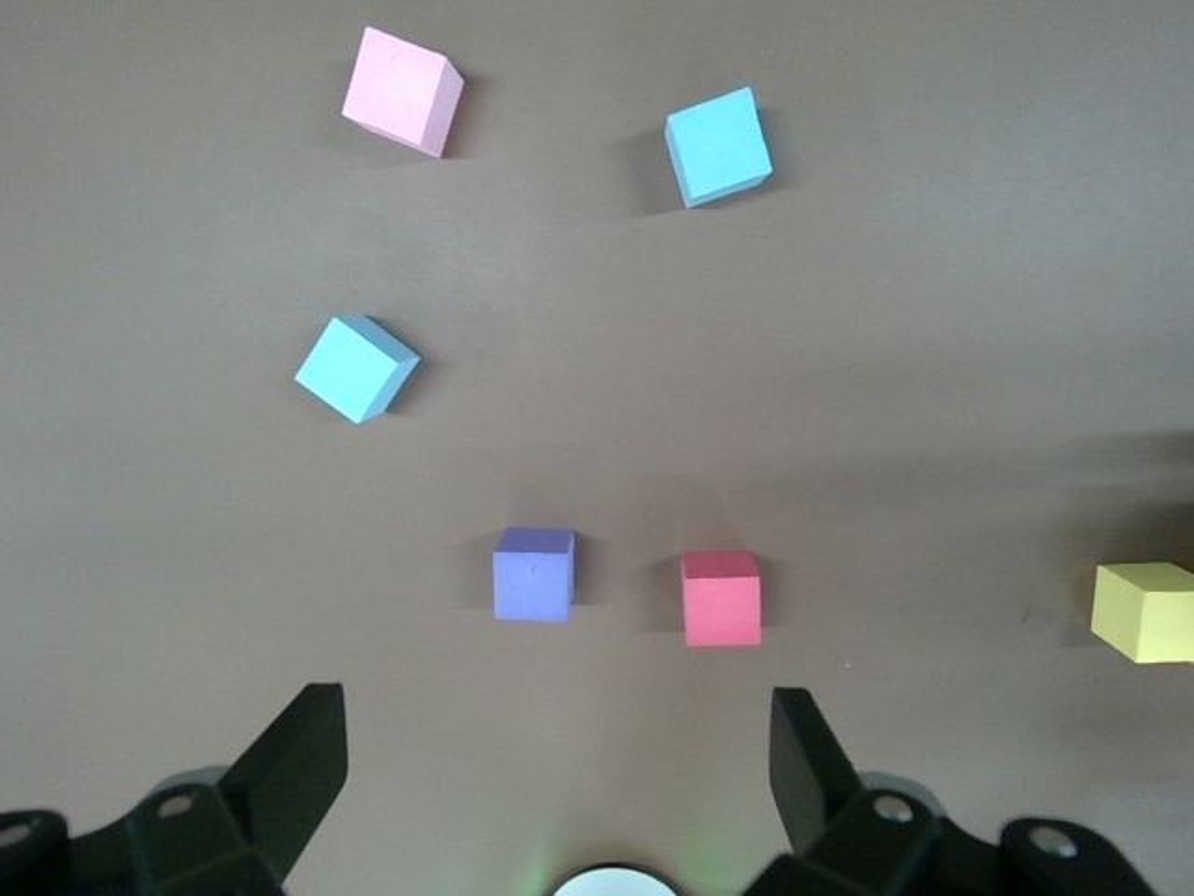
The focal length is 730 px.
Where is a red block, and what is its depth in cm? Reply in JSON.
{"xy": [721, 598], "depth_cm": 58.1}
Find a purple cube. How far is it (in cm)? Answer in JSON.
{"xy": [534, 570], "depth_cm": 58.6}
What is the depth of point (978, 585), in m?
0.63
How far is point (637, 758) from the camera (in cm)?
68.5
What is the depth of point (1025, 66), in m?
0.54
